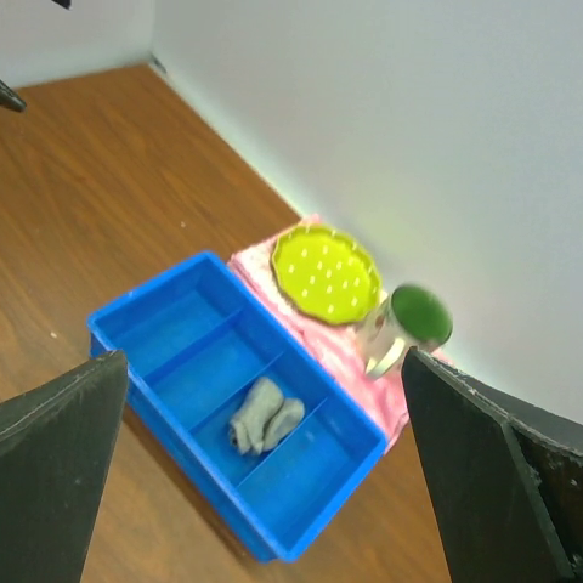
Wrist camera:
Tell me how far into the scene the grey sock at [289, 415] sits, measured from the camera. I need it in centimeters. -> 60.0 centimeters.
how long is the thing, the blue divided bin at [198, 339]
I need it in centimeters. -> 34.9 centimeters.
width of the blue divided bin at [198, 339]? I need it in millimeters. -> 206 millimeters.
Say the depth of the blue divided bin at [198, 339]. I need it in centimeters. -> 62.8 centimeters.
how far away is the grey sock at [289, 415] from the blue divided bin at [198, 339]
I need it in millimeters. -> 153 millimeters.
